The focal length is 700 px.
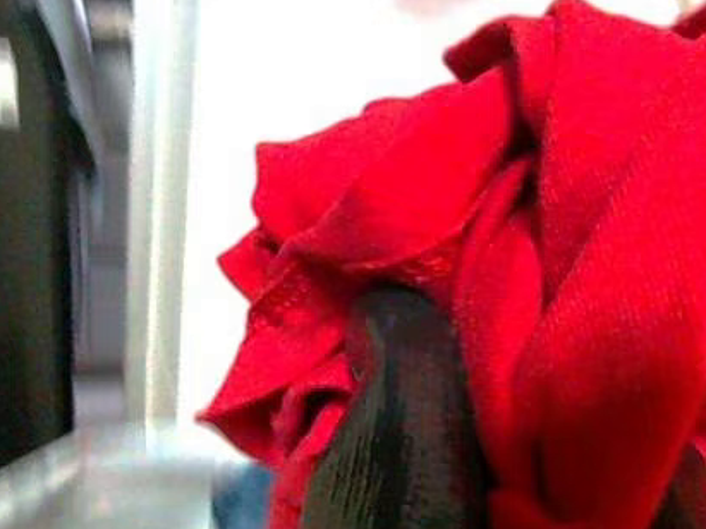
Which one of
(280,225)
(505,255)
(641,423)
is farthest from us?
(280,225)

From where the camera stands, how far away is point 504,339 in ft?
0.213

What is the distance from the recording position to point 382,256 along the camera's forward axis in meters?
0.087

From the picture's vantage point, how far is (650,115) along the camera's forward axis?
0.223 feet

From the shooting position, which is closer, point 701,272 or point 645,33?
point 701,272

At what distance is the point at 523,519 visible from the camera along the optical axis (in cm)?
5.7

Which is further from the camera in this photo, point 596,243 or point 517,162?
point 517,162

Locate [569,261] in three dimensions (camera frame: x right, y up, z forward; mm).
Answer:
(22, 0, 67)

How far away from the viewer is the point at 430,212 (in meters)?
0.085

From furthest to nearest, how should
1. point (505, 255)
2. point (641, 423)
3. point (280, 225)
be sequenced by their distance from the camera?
point (280, 225) → point (505, 255) → point (641, 423)

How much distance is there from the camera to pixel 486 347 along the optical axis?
6.6 cm

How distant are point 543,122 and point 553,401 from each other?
33 mm

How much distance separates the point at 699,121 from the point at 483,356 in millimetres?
30

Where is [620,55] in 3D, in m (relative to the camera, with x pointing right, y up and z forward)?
(0.030, 0.023, 0.074)

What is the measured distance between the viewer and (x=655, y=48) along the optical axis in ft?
0.241

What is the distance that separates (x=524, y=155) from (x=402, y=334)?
0.089 ft

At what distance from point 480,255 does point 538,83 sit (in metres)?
0.021

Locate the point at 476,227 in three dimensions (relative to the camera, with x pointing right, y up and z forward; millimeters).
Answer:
(15, 4, 80)

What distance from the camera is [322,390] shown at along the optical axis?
0.102m

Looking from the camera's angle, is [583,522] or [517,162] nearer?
[583,522]

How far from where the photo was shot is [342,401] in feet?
0.325

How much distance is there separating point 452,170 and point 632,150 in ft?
0.077
